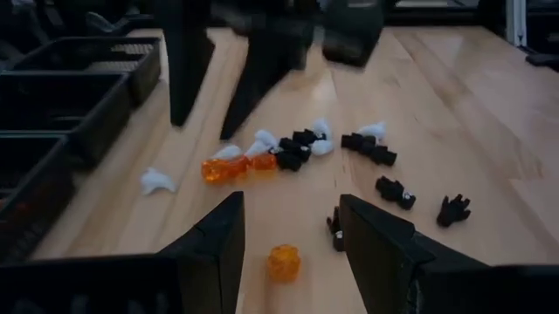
What move, in mm along the camera axes (x right, y down, z forward), would bring the gripper's fingertips exactly to the white ghost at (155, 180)?
Answer: (-121, -1, 139)
